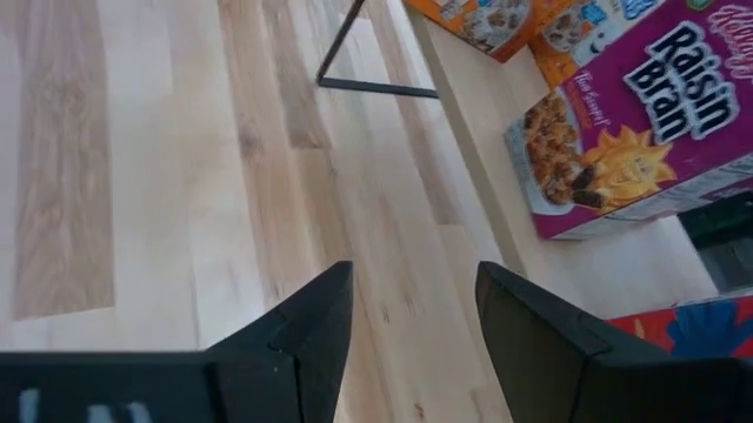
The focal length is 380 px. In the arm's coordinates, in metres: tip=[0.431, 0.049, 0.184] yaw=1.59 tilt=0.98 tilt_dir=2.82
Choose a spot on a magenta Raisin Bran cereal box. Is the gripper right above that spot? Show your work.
Magenta Raisin Bran cereal box: pixel (631, 142)
Spot straight below the gripper: (272, 370)
Gap right in the image: about 0.101 m
Gap up in the image: about 0.073 m
Image right, in the arm's axes = (cos(yaw), sin(yaw)) = (cos(1.59), sin(1.59)) = (-0.019, 1.000)
Image up, in the arm's axes = (-sin(yaw), cos(yaw)) = (-1.000, -0.019)
Move = gap right * image right + gap up * image up = 0.101 * (-0.019, 1.000) + 0.073 * (-1.000, -0.019) = (-0.075, 0.100) m
Goal = tip + move = (0.431, 0.049) + (-0.075, 0.100) = (0.356, 0.149) m
Distance to move = sqrt((-0.075)^2 + 0.100^2) = 0.125 m
Lined up (within 0.02 m)? 0.125 >= 0.02, so no
